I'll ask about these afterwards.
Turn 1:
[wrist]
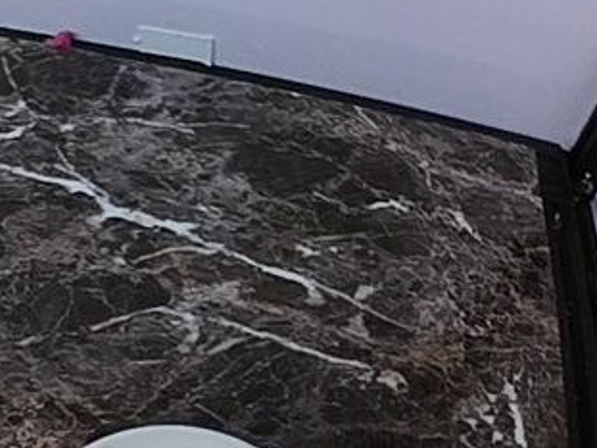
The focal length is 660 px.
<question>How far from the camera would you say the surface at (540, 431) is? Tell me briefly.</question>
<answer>I'd estimate 13.0 inches.</answer>
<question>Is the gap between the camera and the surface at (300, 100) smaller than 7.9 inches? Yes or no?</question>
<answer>no</answer>
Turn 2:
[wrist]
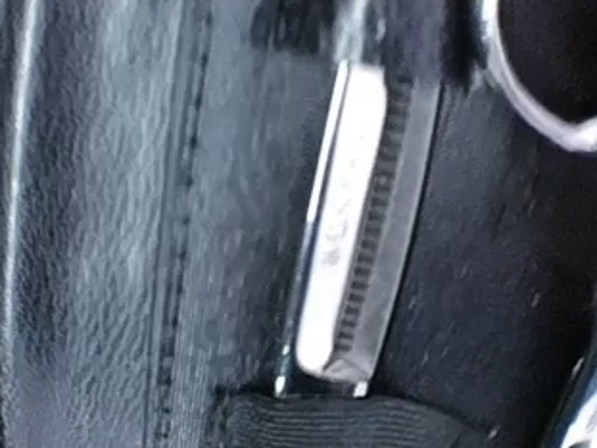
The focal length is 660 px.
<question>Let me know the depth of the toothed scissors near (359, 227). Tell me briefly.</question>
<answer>The depth is 3.2 inches.</answer>
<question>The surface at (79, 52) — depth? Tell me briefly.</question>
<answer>It's roughly 3.0 inches from the lens.</answer>
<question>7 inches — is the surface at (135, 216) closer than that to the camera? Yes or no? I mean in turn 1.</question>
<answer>no</answer>
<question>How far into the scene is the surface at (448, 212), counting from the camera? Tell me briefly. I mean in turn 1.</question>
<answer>About 16.7 inches from the camera.</answer>
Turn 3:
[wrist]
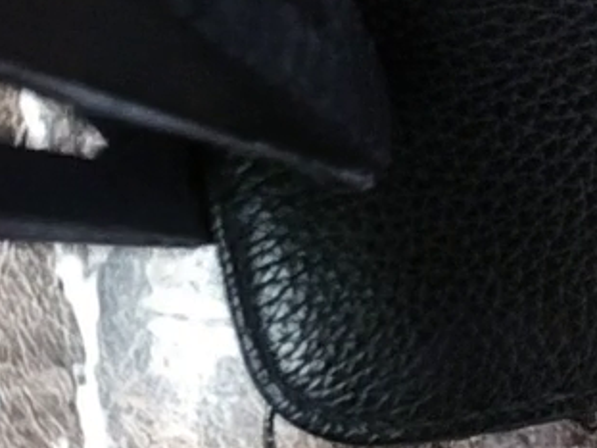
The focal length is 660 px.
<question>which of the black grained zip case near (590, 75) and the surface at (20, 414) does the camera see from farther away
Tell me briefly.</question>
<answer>The farther one is the surface at (20, 414).</answer>
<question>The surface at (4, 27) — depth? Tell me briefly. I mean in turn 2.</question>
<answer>Maybe 2.9 inches.</answer>
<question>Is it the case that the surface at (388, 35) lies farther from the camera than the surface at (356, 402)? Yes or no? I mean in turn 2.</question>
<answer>no</answer>
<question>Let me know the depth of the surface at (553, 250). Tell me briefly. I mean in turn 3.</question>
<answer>Estimated at 2.7 inches.</answer>
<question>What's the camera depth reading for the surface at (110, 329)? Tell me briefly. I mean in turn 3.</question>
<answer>Somewhere near 4.8 inches.</answer>
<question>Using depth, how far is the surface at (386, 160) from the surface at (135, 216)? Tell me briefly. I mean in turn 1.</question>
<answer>~6.9 inches</answer>
